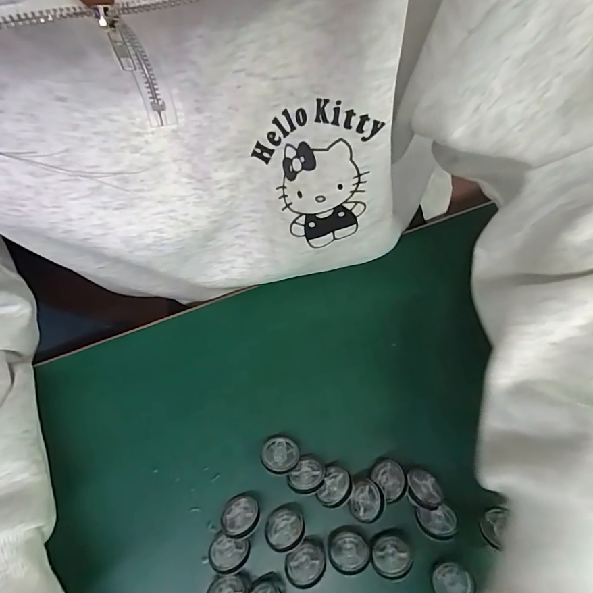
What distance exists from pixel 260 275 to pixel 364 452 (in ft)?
0.47

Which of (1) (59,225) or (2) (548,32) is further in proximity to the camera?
(1) (59,225)

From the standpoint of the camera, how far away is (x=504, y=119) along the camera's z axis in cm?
19.7

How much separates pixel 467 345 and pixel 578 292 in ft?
0.33

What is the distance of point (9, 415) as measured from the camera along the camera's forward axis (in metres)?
0.26

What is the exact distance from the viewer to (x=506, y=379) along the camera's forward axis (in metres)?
0.21

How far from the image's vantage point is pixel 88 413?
11.20 inches

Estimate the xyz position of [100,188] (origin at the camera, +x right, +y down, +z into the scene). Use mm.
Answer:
(-109, -60, 229)

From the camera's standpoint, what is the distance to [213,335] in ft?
1.05

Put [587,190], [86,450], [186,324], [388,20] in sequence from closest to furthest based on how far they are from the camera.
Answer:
[388,20] < [587,190] < [86,450] < [186,324]

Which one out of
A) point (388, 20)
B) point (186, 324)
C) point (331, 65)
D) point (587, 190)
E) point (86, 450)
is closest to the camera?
point (388, 20)

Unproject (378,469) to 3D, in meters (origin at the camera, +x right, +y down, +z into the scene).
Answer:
(0.054, 0.114, 0.271)

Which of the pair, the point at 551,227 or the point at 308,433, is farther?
the point at 308,433

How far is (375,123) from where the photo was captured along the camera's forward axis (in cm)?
19.6

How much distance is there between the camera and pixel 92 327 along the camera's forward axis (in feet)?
1.99

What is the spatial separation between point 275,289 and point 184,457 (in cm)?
13.8

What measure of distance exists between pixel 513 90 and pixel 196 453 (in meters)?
0.28

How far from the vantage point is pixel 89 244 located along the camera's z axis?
0.25 meters

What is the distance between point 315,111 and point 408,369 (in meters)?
0.19

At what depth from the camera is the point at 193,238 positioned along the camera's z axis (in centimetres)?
25.2

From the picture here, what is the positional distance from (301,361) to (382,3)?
0.23 metres

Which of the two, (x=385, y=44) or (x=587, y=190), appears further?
(x=587, y=190)

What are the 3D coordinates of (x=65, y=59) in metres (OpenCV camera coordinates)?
(-0.113, -0.116, 0.202)
